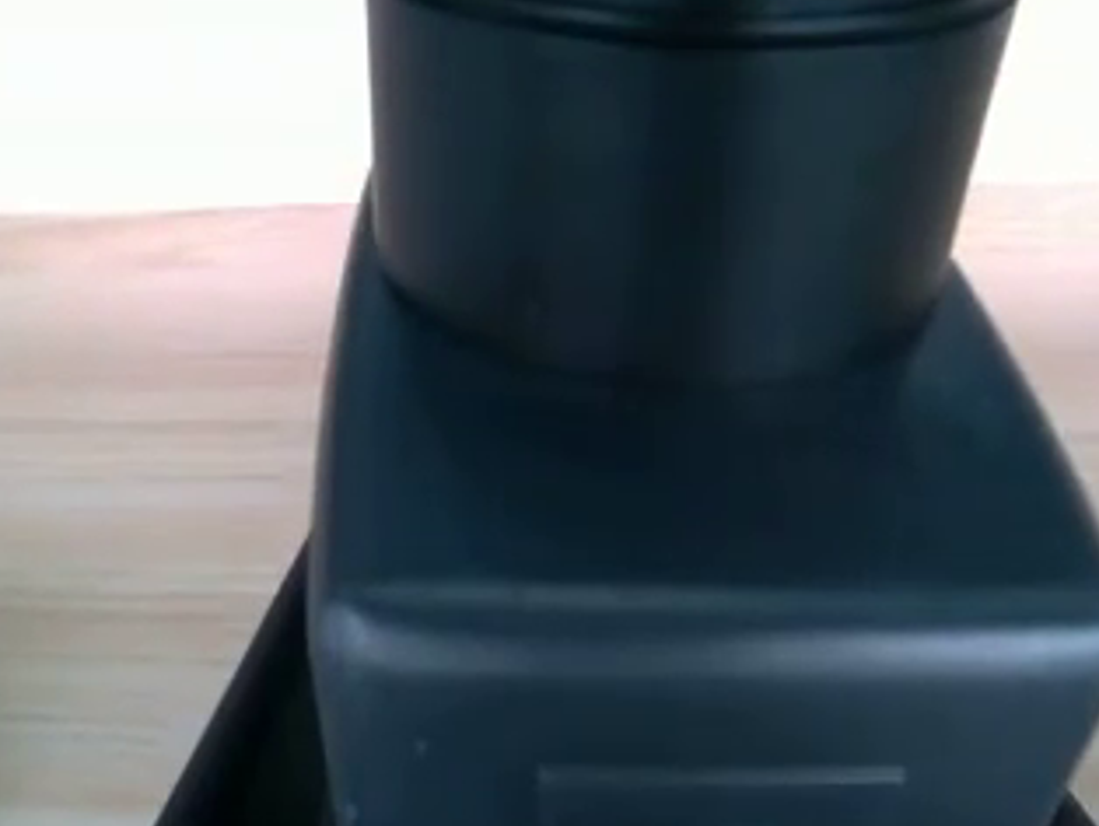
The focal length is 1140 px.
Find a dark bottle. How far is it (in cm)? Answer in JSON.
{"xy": [726, 617], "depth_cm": 5.1}
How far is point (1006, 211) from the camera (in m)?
0.326
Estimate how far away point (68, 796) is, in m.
0.207
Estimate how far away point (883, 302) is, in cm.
6.1
